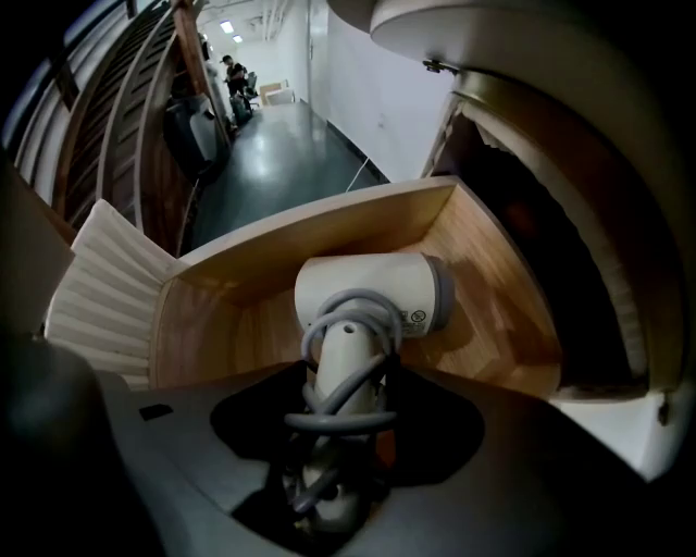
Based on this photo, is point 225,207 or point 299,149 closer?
point 225,207

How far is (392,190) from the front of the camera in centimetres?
12.0

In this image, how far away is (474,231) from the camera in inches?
5.31

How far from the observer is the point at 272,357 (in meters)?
0.17

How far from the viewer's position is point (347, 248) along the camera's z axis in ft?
0.53

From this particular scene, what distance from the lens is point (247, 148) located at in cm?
129.5

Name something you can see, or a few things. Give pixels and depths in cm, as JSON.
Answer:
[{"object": "open wooden drawer", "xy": [491, 272], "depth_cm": 13.3}, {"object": "white hair dryer", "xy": [370, 291], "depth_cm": 9.9}]

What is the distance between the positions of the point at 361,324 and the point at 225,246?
104 mm

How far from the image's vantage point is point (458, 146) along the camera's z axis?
112 millimetres

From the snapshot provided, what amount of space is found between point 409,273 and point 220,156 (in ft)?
6.15

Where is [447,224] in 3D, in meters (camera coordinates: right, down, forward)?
(0.115, -0.066, 0.166)

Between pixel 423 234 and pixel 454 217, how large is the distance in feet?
0.17

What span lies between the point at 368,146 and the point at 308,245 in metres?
1.28

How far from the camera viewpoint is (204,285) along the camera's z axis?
0.12 m

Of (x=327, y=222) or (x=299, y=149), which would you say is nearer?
(x=327, y=222)

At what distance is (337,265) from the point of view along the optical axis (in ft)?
0.36

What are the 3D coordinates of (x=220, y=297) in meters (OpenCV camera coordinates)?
(-0.128, 0.016, 0.143)

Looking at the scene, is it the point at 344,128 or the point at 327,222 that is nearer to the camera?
the point at 327,222
